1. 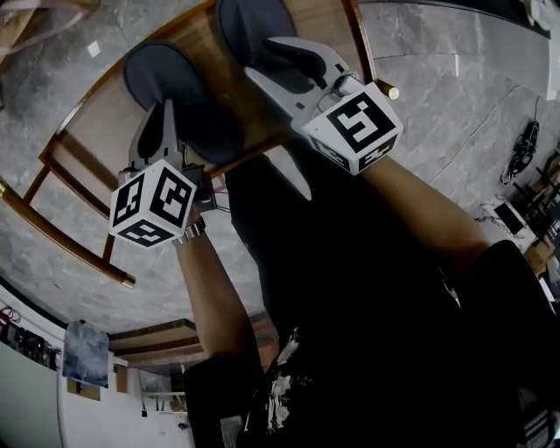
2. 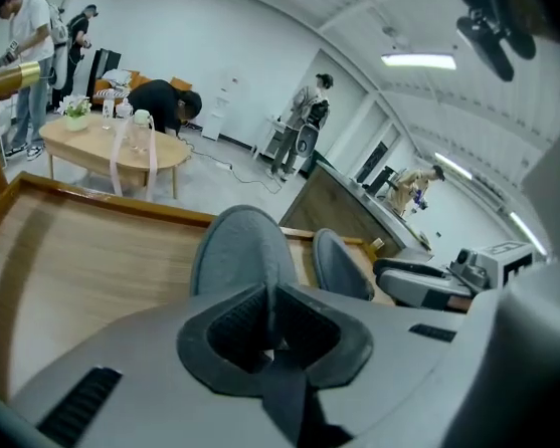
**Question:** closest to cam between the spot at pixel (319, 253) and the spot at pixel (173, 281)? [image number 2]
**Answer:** The nearer one is the spot at pixel (173, 281).

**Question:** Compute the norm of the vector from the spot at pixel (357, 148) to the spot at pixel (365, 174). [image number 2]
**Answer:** 101 cm or so.

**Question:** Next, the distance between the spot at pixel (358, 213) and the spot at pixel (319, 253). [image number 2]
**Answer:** Approximately 28 cm.

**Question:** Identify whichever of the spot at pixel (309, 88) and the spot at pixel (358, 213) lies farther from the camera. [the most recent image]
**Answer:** It would be the spot at pixel (309, 88).

